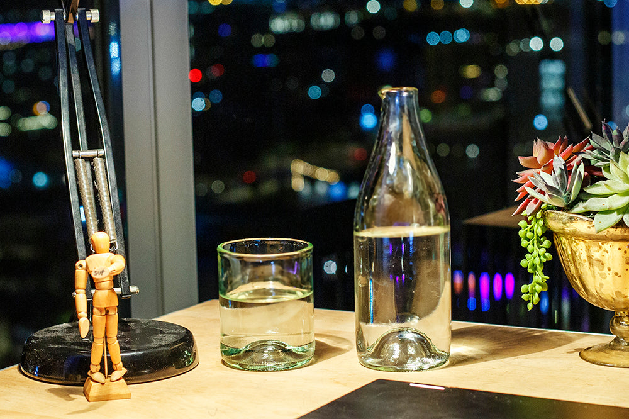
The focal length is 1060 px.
Please work out how wide the clear drinking glass is. A rough figure will do.
roughly 8 cm
Identify the larger of the clear drinking glass and the black lamp base seen at x=135, y=350.
The black lamp base is bigger.
I want to know how far the trailing green vine is from the camera. A rough figure will do.
It's 91 cm away.
